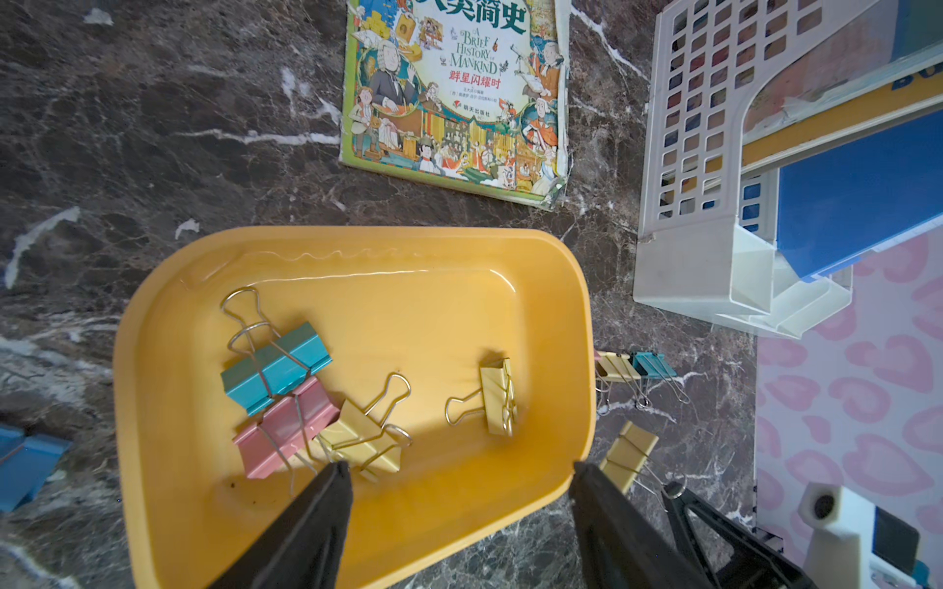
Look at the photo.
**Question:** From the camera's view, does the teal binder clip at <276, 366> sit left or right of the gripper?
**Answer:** Left.

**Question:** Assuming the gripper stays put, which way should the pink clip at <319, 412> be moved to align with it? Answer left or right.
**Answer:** Right.

